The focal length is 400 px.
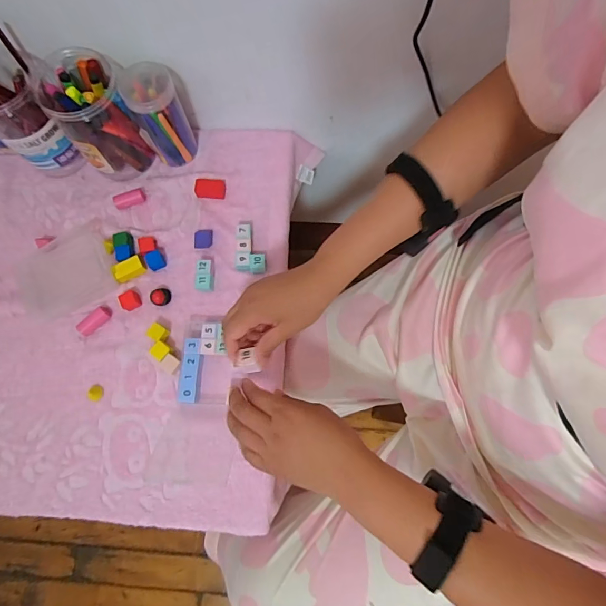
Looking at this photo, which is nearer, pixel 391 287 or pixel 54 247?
pixel 391 287

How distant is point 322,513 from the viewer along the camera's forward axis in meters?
0.498

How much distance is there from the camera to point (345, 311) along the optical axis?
53.0cm

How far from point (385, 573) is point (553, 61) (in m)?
0.516

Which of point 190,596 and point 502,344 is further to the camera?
point 190,596

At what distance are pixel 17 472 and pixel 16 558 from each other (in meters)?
0.717

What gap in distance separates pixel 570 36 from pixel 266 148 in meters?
0.438

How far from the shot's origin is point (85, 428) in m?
0.527

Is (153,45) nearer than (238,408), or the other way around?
(238,408)

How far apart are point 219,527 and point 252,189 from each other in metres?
0.462

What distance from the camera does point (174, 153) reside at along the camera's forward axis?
1.979ft

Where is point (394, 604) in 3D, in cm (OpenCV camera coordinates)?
(10.5, 34.6, 45.8)

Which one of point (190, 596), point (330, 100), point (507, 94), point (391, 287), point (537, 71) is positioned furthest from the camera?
point (190, 596)

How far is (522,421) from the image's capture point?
33.4 centimetres

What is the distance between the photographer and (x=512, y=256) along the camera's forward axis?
14.55 inches

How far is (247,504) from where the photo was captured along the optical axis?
49.6cm

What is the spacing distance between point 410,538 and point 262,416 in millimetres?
167

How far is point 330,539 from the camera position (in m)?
0.474

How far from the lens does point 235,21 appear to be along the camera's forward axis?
0.455m

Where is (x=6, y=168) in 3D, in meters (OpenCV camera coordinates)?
(-0.475, -0.216, 0.639)

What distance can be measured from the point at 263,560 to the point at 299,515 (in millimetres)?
69

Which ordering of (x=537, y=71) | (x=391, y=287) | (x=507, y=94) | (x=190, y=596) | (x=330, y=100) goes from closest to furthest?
(x=537, y=71)
(x=507, y=94)
(x=391, y=287)
(x=330, y=100)
(x=190, y=596)

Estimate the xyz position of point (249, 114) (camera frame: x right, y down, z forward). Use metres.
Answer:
(-0.080, -0.282, 0.598)
